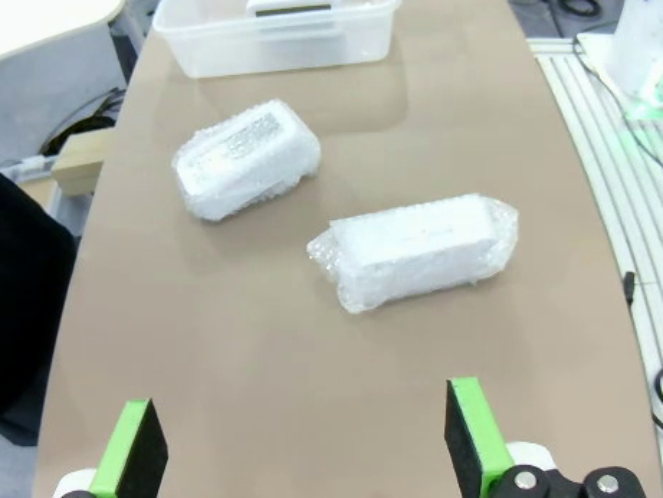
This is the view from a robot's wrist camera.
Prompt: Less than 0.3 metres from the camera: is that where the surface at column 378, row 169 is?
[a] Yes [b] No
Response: [b] No

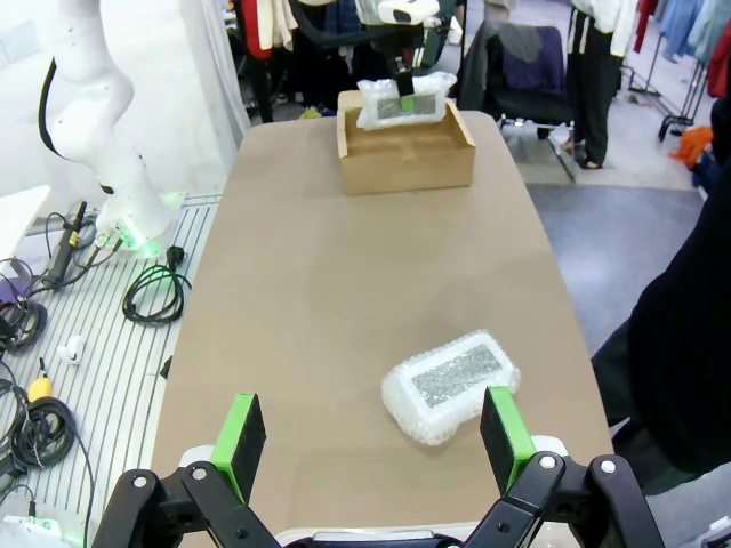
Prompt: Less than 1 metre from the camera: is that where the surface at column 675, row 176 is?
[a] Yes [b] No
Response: [b] No

